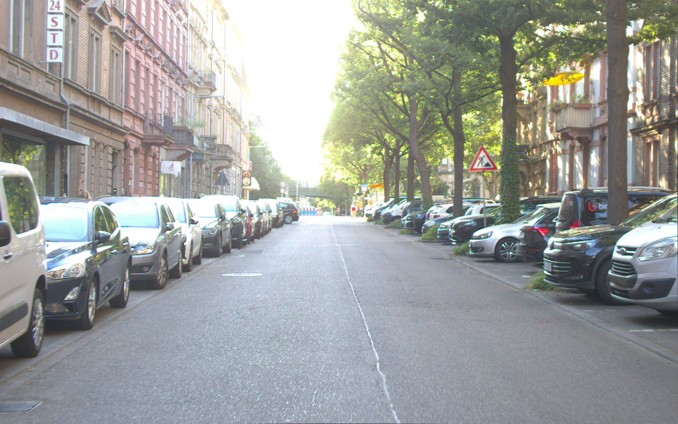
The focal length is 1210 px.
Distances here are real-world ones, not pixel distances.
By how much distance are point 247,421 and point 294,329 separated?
18.2ft

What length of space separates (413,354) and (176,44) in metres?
50.4

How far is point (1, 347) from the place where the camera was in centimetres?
960

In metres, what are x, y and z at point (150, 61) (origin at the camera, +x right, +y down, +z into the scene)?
(-8.04, -6.26, 52.27)

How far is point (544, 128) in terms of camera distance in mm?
69871

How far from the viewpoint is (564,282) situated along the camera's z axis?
18129mm

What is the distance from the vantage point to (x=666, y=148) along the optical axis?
143ft

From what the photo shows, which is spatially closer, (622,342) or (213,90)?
(622,342)

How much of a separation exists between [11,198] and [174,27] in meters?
50.9

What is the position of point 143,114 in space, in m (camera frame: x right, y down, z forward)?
(-8.07, -3.86, 50.48)

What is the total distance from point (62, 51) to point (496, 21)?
1199cm

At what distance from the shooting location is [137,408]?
28.6 ft

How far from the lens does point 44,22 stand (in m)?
33.0

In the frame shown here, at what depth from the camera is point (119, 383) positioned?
386 inches

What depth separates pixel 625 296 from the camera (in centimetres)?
1560

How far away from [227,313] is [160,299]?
2674 mm

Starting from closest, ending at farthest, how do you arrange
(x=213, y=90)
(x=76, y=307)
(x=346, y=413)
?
(x=346, y=413)
(x=76, y=307)
(x=213, y=90)

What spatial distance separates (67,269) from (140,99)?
37.4 meters

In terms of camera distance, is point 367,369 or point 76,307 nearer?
point 367,369

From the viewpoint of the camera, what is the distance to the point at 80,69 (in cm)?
3856

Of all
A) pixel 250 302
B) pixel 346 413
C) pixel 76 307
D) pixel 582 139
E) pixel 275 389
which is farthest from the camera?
pixel 582 139

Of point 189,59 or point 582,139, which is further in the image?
point 189,59

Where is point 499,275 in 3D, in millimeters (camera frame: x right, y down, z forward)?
(3376, 1394, 25021)
